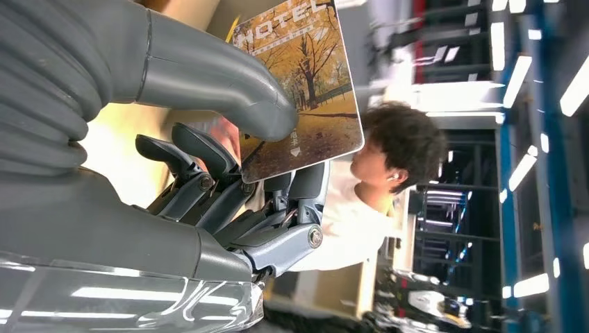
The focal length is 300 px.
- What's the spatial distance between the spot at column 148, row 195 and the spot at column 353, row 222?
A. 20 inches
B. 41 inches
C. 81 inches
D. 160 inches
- A
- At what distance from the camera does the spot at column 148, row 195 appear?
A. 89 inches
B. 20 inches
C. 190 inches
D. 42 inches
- B
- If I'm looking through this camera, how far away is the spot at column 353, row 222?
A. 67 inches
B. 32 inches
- B
